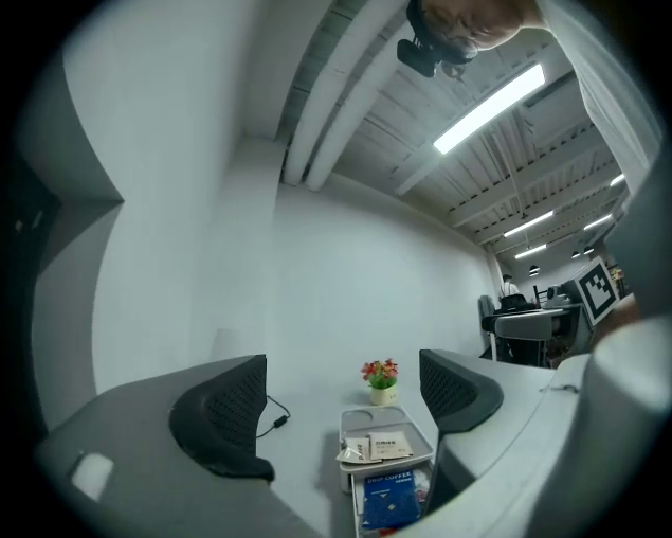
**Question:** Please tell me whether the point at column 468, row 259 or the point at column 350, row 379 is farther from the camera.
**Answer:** point at column 468, row 259

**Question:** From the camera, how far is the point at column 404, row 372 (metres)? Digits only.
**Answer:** 1.31

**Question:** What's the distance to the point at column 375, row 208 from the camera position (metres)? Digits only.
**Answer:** 1.79

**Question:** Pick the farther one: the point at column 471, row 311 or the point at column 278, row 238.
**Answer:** point at column 471, row 311

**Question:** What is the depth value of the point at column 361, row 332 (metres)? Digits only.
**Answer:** 1.25

